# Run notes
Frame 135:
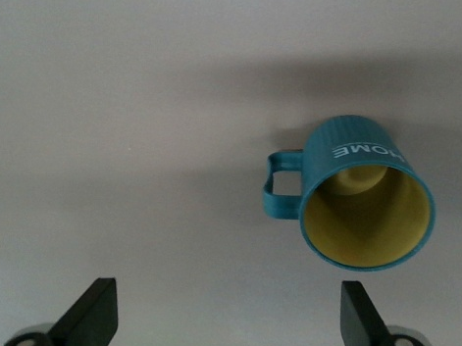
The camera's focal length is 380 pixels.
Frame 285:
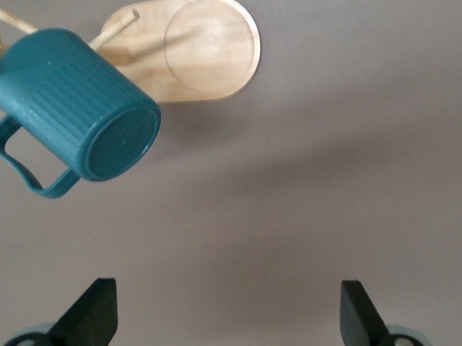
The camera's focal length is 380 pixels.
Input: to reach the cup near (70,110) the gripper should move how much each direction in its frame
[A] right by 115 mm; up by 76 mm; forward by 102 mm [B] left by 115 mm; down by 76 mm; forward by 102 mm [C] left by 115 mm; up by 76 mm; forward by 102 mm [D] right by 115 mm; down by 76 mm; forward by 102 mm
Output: C
